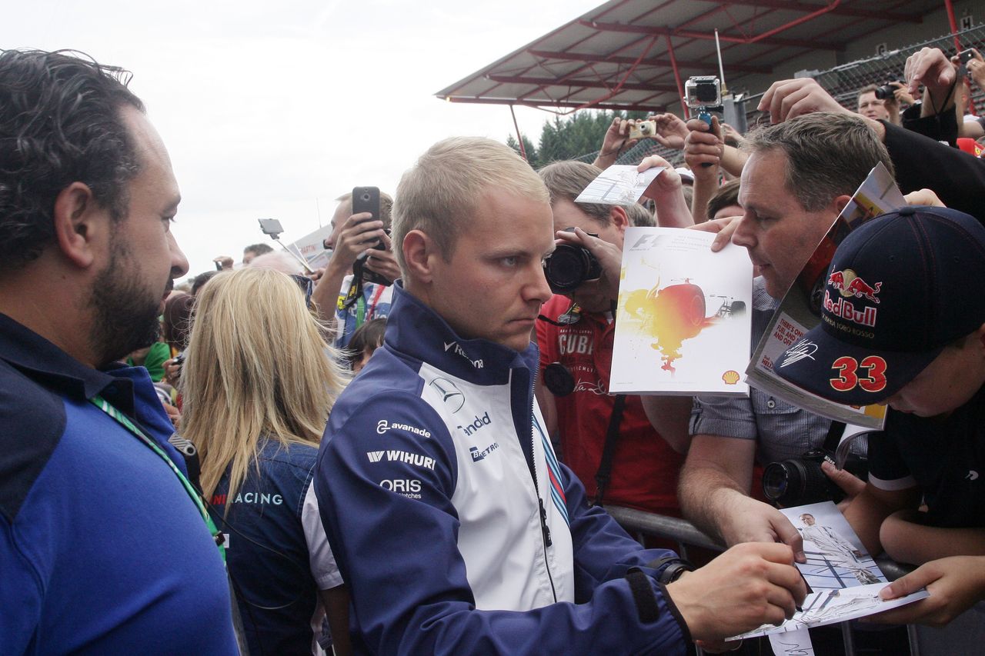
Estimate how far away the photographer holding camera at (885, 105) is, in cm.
449.6
